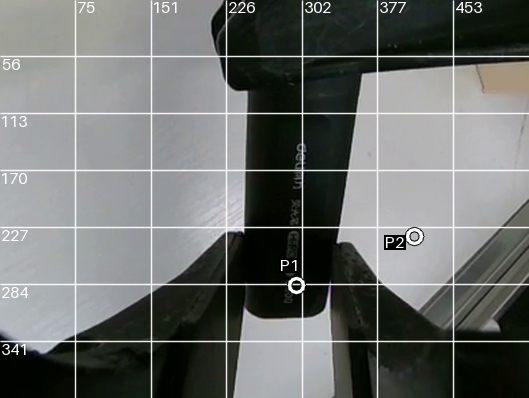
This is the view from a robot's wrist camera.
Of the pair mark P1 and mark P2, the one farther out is mark P2.
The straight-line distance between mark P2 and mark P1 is 273mm.
